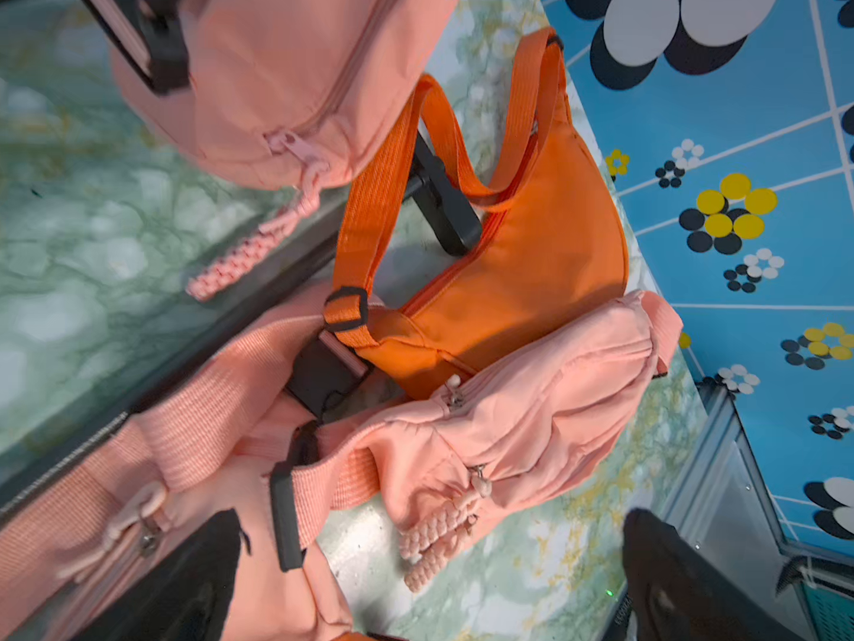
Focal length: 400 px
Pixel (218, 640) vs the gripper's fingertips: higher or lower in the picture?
Pixel (218, 640) is lower in the picture.
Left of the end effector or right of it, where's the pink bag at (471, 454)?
The answer is right.
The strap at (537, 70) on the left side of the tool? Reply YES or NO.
NO.
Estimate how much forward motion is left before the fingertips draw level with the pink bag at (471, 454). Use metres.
Around 0.117 m to go.
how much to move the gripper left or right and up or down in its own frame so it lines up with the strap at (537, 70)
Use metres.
It's 0.104 m right and 0.104 m up in the gripper's frame.
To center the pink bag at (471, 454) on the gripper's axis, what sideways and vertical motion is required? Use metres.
Move 0.029 m right and 0.098 m down.
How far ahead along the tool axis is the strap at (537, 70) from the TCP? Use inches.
14.0 in or so.
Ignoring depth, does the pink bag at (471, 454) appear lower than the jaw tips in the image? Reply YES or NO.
NO.
